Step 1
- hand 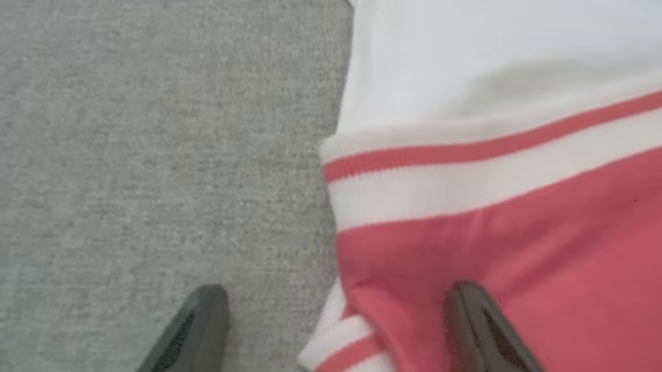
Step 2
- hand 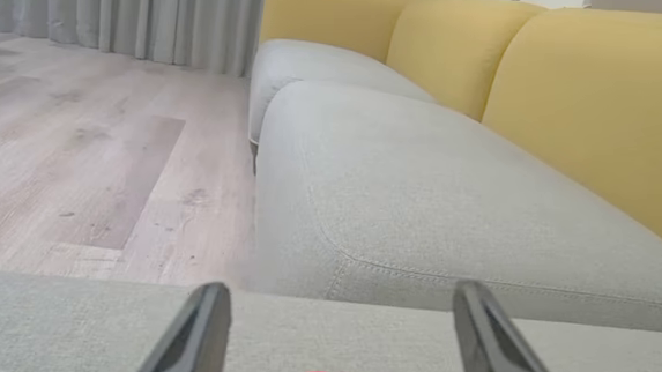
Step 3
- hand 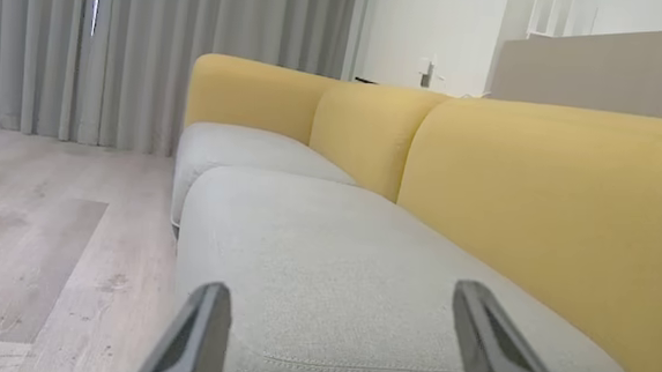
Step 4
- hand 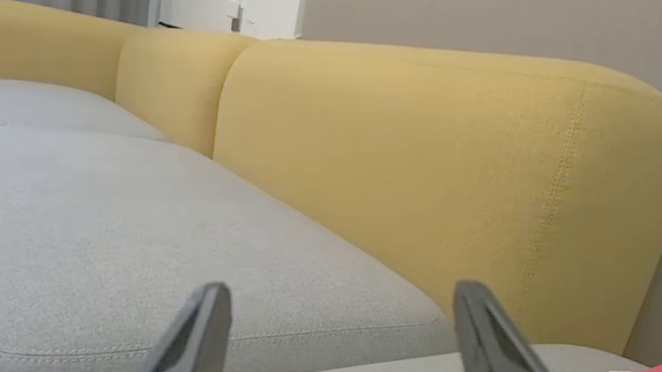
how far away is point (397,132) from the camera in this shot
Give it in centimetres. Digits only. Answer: 92
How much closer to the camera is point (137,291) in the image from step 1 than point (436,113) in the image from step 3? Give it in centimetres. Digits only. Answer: 152
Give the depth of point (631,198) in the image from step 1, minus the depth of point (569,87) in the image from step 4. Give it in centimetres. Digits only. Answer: -60
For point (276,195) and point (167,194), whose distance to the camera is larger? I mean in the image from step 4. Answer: point (276,195)
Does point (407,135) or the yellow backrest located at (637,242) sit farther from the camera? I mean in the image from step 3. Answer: point (407,135)
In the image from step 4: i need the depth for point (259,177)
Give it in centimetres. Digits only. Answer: 133
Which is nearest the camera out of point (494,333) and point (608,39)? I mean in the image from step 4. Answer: point (494,333)
